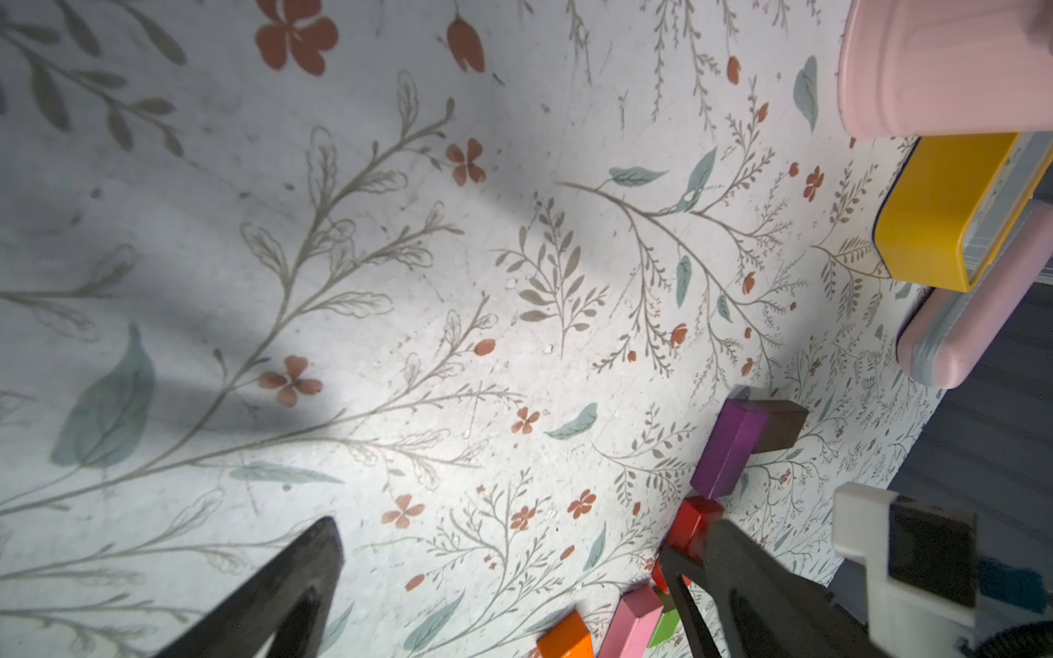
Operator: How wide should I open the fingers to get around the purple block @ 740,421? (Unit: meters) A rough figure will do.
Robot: 0.03 metres
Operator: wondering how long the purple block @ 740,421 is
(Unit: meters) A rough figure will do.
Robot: 0.06 metres
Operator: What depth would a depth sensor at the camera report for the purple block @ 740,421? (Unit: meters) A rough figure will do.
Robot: 0.22 metres
